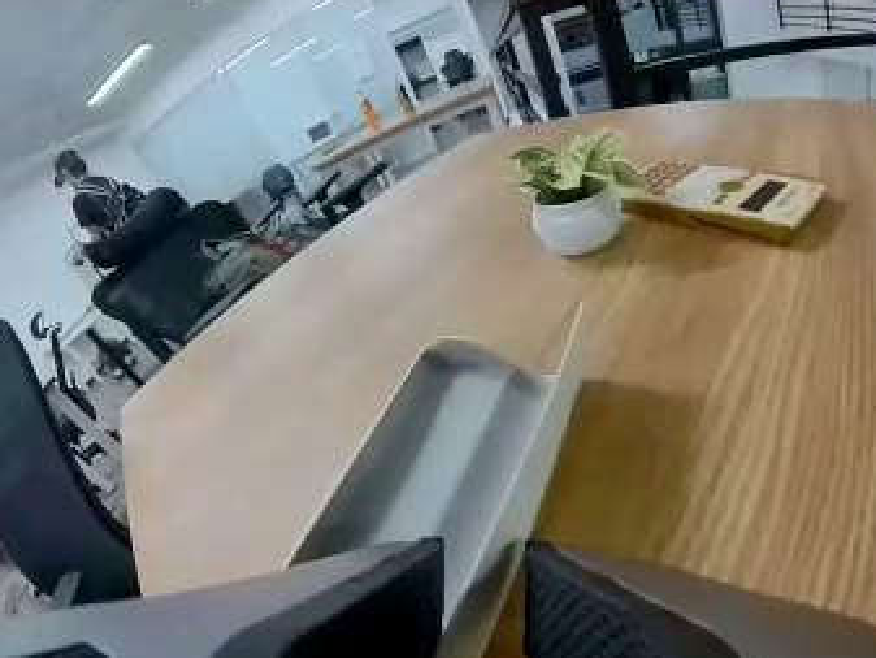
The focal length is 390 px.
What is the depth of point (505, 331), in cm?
23.8
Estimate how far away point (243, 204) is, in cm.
469.5
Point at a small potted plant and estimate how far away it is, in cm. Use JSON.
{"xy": [578, 183], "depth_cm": 21.7}
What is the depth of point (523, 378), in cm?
19.2
